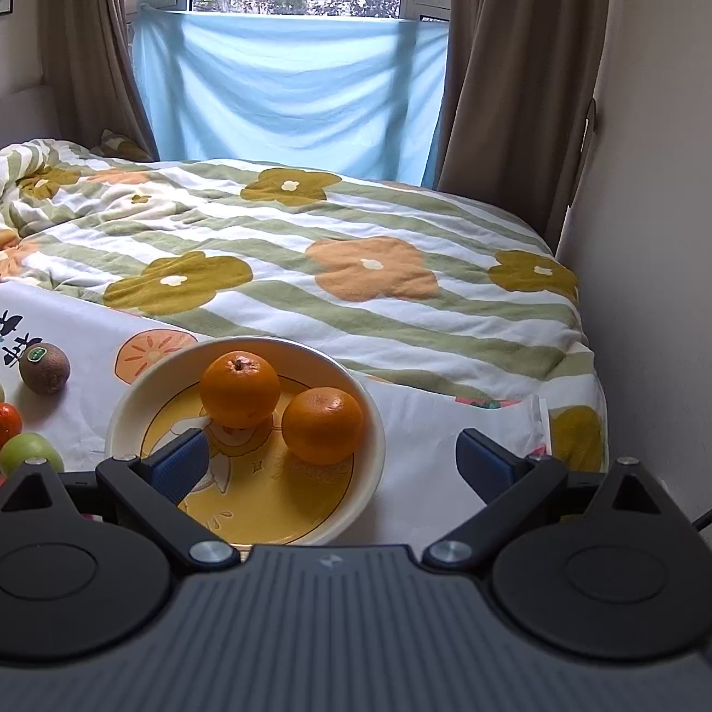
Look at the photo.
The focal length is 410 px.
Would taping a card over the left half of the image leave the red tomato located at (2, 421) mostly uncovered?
no
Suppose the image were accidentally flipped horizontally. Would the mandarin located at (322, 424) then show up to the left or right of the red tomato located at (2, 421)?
left
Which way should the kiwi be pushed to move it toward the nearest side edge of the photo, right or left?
left
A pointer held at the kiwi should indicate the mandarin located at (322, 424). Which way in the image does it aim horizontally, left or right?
right
